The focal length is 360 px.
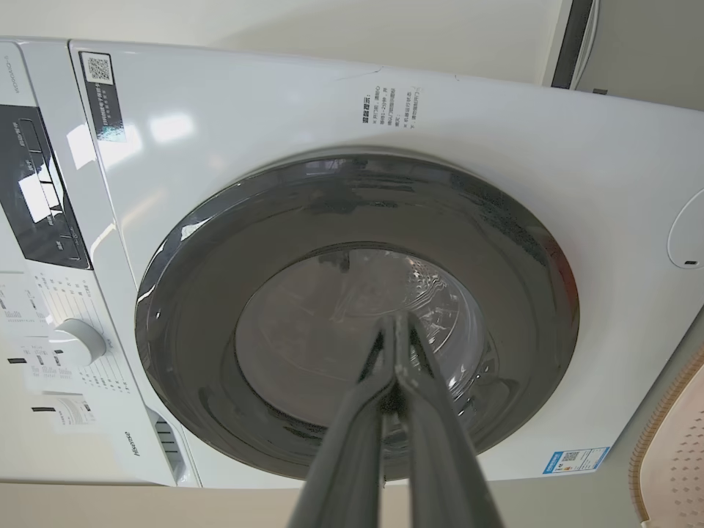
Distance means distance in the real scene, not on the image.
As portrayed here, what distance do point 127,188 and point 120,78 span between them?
0.285 feet

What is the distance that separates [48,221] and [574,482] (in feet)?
2.478

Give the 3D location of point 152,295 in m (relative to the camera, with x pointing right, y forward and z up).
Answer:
(-0.175, 0.337, -0.029)

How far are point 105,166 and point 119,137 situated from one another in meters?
0.031

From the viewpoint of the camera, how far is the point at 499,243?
29.9 centimetres

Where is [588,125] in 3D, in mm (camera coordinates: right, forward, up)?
(195, 271, 115)

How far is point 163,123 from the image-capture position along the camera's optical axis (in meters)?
0.292

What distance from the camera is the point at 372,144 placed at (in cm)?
28.8

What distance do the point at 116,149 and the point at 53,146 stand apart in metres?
0.053

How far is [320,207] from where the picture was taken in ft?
0.965

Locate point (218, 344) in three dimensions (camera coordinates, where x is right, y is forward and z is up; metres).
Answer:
(-0.136, 0.386, -0.083)

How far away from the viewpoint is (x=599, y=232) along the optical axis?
31.6 centimetres

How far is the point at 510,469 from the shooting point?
0.518 meters

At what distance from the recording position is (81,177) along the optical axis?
0.319 meters

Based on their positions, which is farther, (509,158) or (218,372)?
(218,372)

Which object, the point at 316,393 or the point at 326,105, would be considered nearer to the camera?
the point at 326,105

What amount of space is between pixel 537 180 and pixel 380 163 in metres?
0.140

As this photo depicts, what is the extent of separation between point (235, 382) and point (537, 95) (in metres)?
0.407

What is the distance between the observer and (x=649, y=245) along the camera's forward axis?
32.4cm

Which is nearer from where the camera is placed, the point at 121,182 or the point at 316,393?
the point at 121,182

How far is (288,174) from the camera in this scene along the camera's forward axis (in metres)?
0.284
